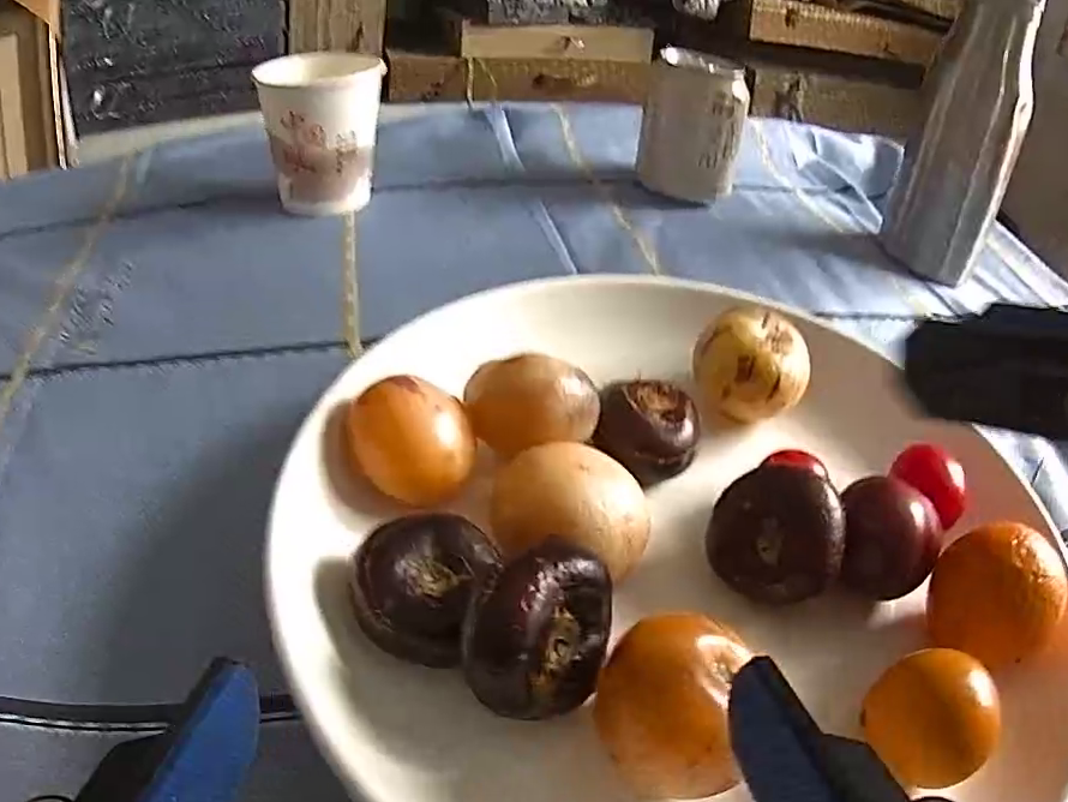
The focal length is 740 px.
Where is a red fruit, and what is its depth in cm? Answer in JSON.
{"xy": [924, 465], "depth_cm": 22.3}
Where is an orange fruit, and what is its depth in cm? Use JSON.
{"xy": [931, 714], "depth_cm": 15.0}
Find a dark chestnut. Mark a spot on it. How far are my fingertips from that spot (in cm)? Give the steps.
Where the fingertips would meet: at (490, 672), depth ≈ 13.1 cm
Dark chestnut: at (538, 617), depth ≈ 16.2 cm
Ahead = object depth - fingertip depth = 16.2 - 13.1 = 3.1 cm
Right of the fingertips ≈ 1.1 cm
Down from the fingertips ≈ -0.4 cm
Total distance = sqrt(ahead^2 + right^2 + down^2) = sqrt(3.1^2 + 1.1^2 + (-0.4)^2) = 3.3 cm
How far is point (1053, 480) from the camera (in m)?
0.270
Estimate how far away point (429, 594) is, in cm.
18.1
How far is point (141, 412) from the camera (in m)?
0.268
